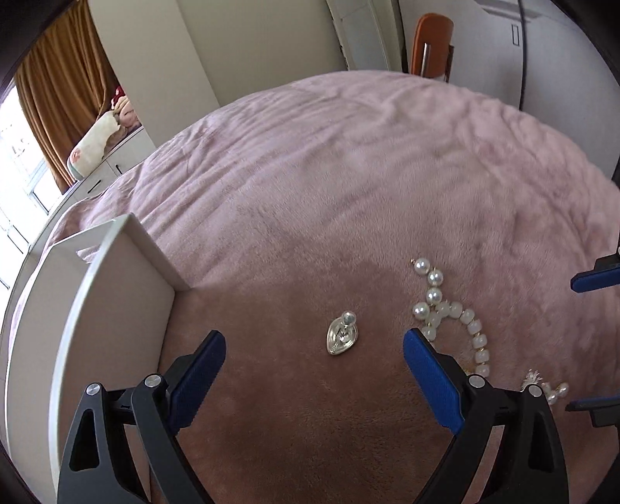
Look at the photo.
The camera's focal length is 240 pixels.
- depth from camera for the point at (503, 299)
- That's 132 mm.
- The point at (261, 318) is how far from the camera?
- The camera is 167 mm from the point at (261, 318).
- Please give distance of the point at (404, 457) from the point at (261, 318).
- roughly 137 mm
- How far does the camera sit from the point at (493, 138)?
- The depth is 215 mm.
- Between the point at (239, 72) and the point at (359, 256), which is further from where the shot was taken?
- The more distant is the point at (239, 72).
